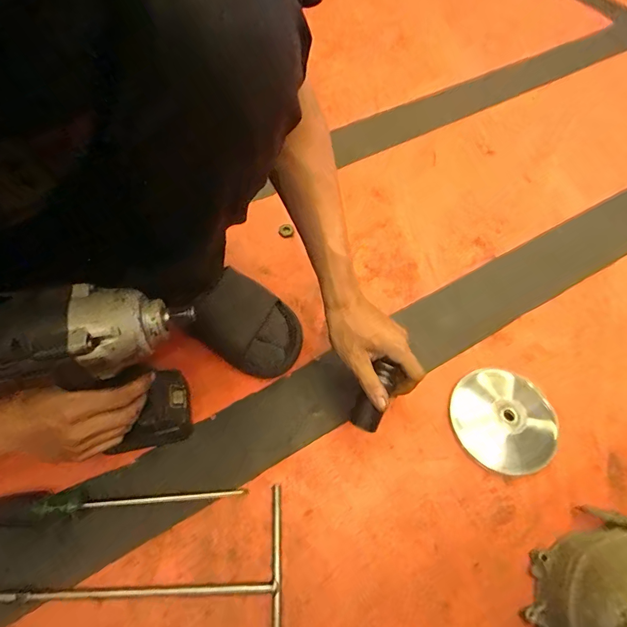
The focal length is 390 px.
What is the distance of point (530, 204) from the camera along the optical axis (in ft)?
2.41

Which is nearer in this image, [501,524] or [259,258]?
[501,524]

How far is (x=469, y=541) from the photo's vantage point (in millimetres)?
457

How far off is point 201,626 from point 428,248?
59.1cm

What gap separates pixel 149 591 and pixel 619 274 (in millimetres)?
798

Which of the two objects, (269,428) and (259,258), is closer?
(269,428)

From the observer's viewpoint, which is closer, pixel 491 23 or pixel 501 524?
pixel 501 524

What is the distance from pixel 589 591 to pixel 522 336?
31.2cm

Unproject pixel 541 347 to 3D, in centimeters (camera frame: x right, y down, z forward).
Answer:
(32.7, 4.9, 58.0)

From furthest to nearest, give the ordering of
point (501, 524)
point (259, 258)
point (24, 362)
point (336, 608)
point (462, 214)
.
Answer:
1. point (462, 214)
2. point (259, 258)
3. point (501, 524)
4. point (336, 608)
5. point (24, 362)

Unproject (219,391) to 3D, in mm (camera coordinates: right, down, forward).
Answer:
(-128, 106, 528)

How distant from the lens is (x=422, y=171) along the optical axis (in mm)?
760

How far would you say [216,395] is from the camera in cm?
52.4

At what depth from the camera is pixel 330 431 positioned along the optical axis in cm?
50.7

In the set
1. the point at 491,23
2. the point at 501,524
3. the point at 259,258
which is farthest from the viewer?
the point at 491,23

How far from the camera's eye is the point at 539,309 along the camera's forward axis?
61.5cm

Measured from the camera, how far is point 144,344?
296 millimetres

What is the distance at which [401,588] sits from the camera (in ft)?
1.41

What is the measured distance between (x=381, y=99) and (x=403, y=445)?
716 mm

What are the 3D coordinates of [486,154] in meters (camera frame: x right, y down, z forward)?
(0.329, -0.304, 0.767)

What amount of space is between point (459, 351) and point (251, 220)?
38.8 cm

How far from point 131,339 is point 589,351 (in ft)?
2.01

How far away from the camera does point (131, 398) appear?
0.36 metres
